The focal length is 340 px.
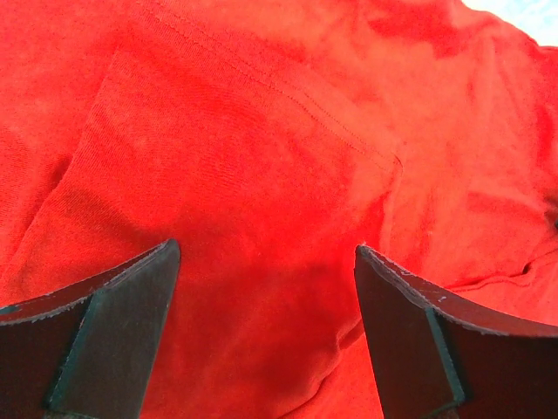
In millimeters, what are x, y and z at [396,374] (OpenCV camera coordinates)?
(34, 47, 97)

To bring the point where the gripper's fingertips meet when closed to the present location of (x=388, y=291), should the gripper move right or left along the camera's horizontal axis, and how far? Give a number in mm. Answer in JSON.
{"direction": "right", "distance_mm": 40}

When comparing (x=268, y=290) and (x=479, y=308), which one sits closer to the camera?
(x=479, y=308)

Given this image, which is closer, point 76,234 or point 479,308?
point 479,308

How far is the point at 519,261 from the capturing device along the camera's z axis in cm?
27.0

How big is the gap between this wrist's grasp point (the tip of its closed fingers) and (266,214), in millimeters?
23

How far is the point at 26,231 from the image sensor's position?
12.3cm

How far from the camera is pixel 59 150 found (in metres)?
0.13

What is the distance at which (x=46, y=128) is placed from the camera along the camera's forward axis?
0.13 m

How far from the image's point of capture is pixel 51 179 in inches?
4.97

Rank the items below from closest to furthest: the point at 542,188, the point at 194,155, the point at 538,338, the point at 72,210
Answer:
the point at 538,338 < the point at 72,210 < the point at 194,155 < the point at 542,188

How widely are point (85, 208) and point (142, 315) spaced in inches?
1.89

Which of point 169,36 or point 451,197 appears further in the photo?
point 451,197

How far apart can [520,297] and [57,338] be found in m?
0.31

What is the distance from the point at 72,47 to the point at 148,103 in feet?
0.11

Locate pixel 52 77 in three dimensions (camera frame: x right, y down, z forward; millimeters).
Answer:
(-85, -51, 128)

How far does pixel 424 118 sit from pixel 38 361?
0.747 feet

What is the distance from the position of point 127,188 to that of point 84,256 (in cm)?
3.1

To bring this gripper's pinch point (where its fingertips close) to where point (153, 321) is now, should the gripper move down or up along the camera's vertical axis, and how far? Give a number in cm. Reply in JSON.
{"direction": "down", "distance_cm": 2.2}

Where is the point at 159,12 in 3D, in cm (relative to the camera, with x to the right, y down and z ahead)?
(-5.0, -8.4, 14.2)

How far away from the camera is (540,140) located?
28.2 centimetres

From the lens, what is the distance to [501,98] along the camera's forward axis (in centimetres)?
25.7

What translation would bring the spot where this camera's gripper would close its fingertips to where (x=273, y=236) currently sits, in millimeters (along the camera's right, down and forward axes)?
(4, -5, 18)

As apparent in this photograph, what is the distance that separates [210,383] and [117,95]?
0.13 meters

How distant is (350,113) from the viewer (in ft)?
0.62

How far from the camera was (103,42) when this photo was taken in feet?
0.44

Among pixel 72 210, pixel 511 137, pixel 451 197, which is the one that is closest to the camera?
pixel 72 210
